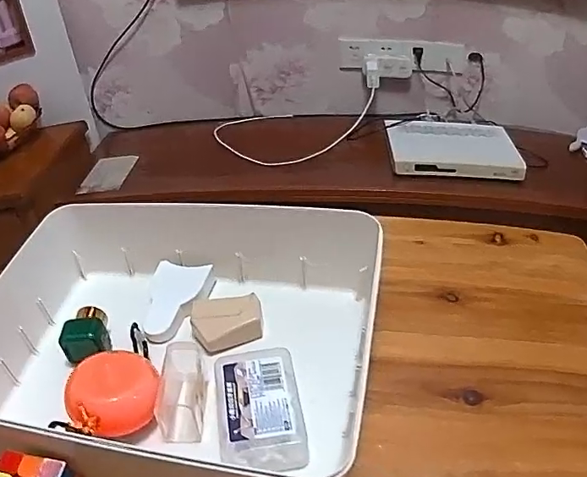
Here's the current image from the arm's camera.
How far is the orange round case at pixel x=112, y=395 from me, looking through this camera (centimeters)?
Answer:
34.0 centimeters
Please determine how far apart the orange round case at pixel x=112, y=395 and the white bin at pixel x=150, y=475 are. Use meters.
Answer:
0.081 meters
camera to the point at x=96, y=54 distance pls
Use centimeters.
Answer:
139.5 centimeters
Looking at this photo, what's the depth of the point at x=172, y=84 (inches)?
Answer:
57.3 inches
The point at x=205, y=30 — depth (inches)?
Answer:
52.9 inches
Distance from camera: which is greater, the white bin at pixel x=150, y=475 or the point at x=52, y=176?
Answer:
The point at x=52, y=176
